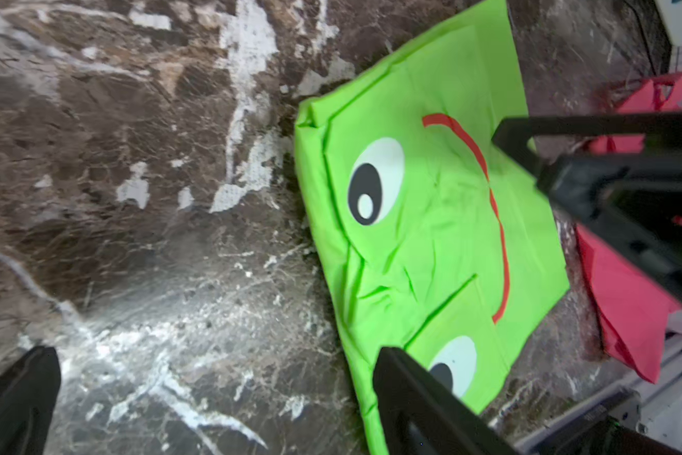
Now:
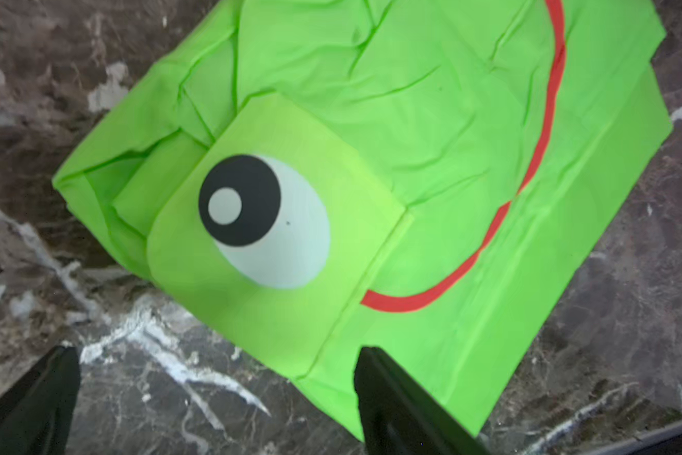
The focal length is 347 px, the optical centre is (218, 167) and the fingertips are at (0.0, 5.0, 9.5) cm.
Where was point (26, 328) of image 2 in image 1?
[64, 396]
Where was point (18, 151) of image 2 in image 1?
[61, 240]
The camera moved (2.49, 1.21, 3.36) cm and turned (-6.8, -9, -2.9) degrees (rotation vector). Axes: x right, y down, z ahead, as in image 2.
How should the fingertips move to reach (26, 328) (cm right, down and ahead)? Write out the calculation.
Match in image 1: (64, 396)
Lens distortion: small
Corrected for the turn = (64, 396) rotated by (6.8, 9, 2.9) degrees = (124, 325)
Parallax in x = 124 - 26 = 98 px
Pixels from centre = 124 - 218 = -94 px
Depth = (focal length · move right - pixels from centre · move ahead) / parallax = (347 · 2.49 - (-94) · 3.36) / 98 = (864.03 - (-315.84)) / 98 = 1179.87 / 98 = 12.0 cm
Right of the camera ≈ -6.6 cm
Down from the camera ≈ 5.2 cm
From the fingertips = (right, down, depth) - fingertips = (-6.6, 5.2, 12.0) - (0.0, 5.0, 9.5) = (-6.6, 0.2, 2.5) cm
If I closed now, would that point be between the fingertips? no
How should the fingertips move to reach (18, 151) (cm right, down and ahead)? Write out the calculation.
Match in image 1: (61, 240)
Lens distortion: small
Corrected for the turn = (61, 240) rotated by (6.8, 9, 2.9) degrees = (123, 189)
Parallax in x = 123 - 18 = 105 px
Pixels from centre = 123 - 218 = -95 px
Depth = (focal length · move right - pixels from centre · move ahead) / parallax = (347 · 2.49 - (-95) · 3.36) / 105 = (864.03 - (-319.2)) / 105 = 1183.23 / 105 = 11.3 cm
Right of the camera = (x - centre x) · depth / focal length = (18 - 218) · 11.3 / 347 = -6.5 cm
Down from the camera = (y - centre y) · depth / focal length = (151 - 167) · 11.3 / 347 = -0.5 cm
From the fingertips = (right, down, depth) - fingertips = (-6.5, -0.5, 11.3) - (0.0, 5.0, 9.5) = (-6.5, -5.5, 1.8) cm
If I closed now, would that point be between the fingertips? no
